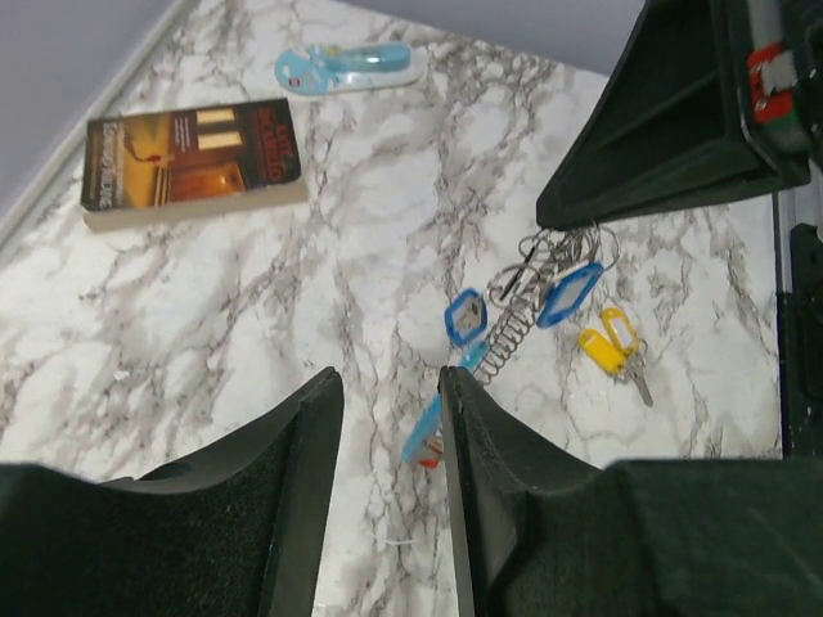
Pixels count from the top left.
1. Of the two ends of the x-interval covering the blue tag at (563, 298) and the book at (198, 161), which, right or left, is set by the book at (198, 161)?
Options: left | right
left
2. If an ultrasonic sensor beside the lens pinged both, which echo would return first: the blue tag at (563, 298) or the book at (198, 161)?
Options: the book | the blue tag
the blue tag
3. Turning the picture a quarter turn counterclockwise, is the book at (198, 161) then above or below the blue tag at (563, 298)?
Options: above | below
below
